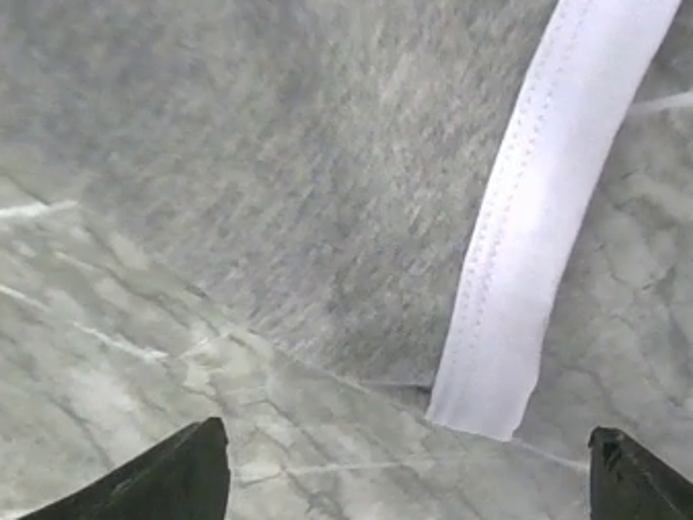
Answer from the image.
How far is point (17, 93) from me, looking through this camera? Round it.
18 centimeters.
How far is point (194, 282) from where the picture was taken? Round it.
20 centimeters.
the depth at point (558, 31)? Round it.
16 centimeters.
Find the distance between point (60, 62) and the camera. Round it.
18 centimeters.
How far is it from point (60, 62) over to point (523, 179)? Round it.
9 centimeters.
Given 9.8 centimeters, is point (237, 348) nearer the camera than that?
No.
